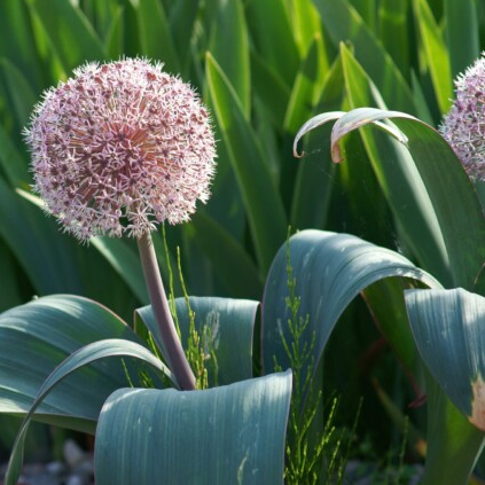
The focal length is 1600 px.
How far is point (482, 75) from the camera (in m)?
0.700
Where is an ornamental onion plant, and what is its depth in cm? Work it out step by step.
Position in the image: (124, 164)
Endpoints: (94, 63), (188, 389)
Span in pixels = √((188 − 94)² + (389 − 63)²) = 339 px
Actual span ≈ 14.3 cm
Distance from the camera = focal length × actual span / span in pixels = 1600 × 14.3 / 339 = 67.5 cm
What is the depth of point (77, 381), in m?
0.752
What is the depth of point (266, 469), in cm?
62.0
